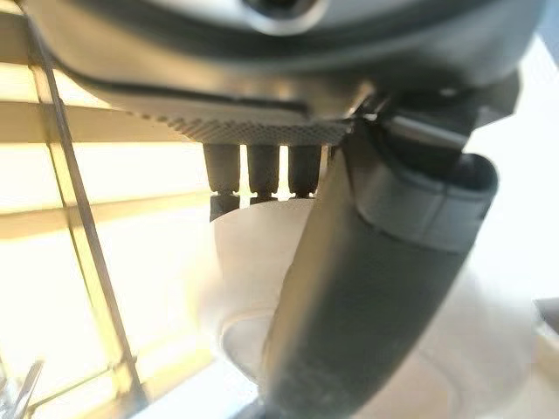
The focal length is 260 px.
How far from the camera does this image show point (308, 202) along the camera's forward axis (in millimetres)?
105

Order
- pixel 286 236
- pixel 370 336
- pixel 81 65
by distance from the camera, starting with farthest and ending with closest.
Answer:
1. pixel 286 236
2. pixel 370 336
3. pixel 81 65

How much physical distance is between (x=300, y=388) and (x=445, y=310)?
0.227 feet

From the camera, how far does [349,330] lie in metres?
0.067

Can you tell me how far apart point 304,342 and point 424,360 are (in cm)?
7.5

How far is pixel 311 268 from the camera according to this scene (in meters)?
0.064

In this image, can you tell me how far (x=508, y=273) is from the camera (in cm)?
11.2

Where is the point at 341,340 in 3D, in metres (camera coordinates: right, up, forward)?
(0.013, -0.031, 0.069)

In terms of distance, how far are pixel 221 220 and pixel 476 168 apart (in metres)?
0.089

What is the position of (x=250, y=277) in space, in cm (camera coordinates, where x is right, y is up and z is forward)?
(-1.6, -2.1, 10.3)

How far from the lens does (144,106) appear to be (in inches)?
2.29

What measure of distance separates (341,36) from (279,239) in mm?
69

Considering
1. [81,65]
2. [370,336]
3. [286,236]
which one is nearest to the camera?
[81,65]

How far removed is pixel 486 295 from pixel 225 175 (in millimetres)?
124

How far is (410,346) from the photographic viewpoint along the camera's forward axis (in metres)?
0.074

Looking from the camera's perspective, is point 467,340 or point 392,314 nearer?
point 392,314

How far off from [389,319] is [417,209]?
0.029m

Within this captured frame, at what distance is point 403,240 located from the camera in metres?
0.053

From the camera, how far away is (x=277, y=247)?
99 millimetres

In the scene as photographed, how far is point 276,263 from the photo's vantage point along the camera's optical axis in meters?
0.098

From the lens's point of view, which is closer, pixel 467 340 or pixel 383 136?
pixel 383 136

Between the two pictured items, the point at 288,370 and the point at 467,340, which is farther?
the point at 467,340

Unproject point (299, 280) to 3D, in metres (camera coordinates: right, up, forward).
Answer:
(0.002, -0.015, 0.069)
